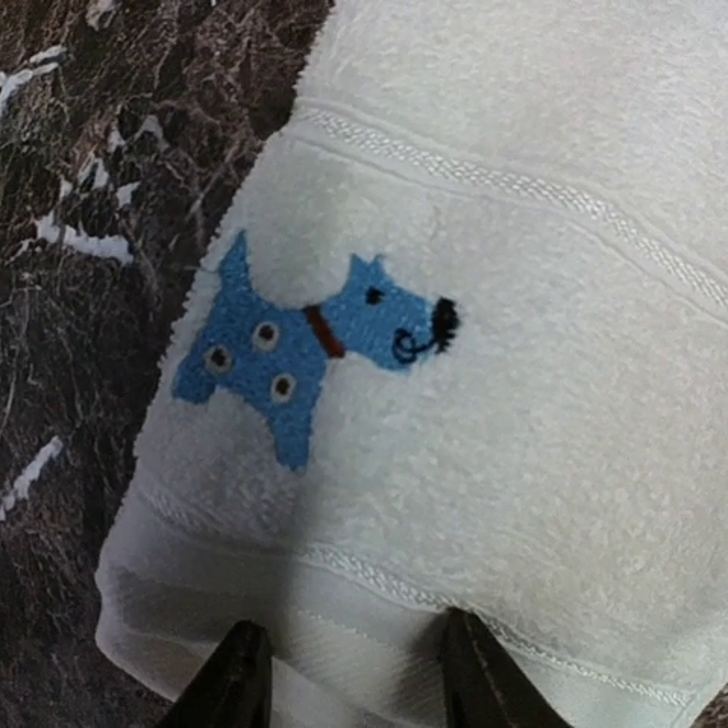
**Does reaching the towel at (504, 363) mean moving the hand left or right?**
Right

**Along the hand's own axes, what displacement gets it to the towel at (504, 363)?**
Right: 0.022 metres; up: 0.055 metres; forward: 0.009 metres

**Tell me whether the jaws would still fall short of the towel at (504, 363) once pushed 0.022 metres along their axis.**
No

